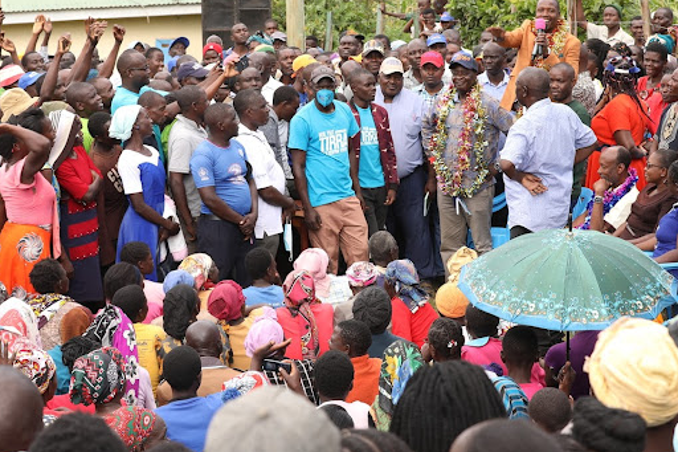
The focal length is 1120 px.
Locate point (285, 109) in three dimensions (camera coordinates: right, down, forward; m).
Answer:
(-0.48, -1.05, 10.13)

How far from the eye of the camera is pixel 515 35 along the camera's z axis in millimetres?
11420

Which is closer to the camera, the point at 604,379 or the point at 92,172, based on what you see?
the point at 604,379

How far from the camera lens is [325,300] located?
7.78m

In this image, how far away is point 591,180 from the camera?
1043 centimetres

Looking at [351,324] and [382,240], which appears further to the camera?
[382,240]

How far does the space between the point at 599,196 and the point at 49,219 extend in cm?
423

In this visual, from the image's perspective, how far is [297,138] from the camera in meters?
9.67

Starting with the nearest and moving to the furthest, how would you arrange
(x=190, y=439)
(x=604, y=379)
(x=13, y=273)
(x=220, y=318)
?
(x=604, y=379) < (x=190, y=439) < (x=220, y=318) < (x=13, y=273)

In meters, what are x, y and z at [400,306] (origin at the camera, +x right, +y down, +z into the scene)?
(0.39, 0.51, 7.11)

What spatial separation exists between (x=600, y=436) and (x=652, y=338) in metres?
0.55

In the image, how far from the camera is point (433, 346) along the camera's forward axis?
18.8 ft

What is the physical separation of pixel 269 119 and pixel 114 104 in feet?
4.54

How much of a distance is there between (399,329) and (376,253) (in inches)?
46.2

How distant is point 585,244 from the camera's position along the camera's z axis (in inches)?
237

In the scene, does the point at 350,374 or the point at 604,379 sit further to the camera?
the point at 350,374

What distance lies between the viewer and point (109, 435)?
3017 mm

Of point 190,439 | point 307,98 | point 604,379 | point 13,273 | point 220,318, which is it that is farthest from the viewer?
point 307,98

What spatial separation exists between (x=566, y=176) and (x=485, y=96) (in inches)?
46.5

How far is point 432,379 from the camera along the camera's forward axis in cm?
343

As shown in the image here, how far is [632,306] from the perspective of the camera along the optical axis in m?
5.81

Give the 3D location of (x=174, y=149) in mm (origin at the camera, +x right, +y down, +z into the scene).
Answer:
(-1325, -618, 9084)

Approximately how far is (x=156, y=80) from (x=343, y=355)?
6.01m
